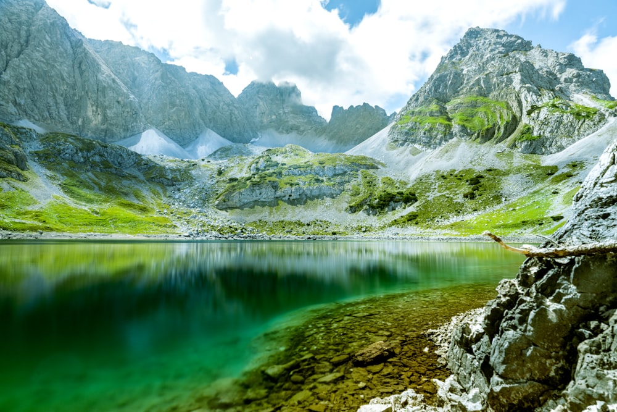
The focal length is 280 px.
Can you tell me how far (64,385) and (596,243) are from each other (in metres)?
18.3

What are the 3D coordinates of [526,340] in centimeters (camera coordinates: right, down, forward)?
(582, 359, 756)

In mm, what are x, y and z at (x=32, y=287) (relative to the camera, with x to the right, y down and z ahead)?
(-25542, 7534, 26203)

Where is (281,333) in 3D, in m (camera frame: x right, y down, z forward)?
(-1.71, 7.92, 17.66)

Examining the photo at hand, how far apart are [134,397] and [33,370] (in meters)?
5.73

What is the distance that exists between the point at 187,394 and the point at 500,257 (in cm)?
6341

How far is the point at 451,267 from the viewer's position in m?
42.9

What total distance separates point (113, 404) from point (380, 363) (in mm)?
10652

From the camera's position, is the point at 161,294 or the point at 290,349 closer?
the point at 290,349

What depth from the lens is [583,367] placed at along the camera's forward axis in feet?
20.6

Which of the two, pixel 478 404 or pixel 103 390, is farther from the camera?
pixel 103 390

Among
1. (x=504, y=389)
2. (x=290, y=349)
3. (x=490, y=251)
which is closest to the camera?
(x=504, y=389)

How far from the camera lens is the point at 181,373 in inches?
494

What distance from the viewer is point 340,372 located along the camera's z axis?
40.1 ft

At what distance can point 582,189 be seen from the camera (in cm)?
900

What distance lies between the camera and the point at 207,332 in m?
17.8

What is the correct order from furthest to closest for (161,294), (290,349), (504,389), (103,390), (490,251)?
(490,251), (161,294), (290,349), (103,390), (504,389)

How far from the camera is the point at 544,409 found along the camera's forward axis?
6746 mm

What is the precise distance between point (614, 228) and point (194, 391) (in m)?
14.3

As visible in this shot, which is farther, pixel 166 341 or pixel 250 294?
pixel 250 294

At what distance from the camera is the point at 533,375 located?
7219 millimetres

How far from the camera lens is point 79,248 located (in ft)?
224

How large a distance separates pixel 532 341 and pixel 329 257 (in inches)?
1992
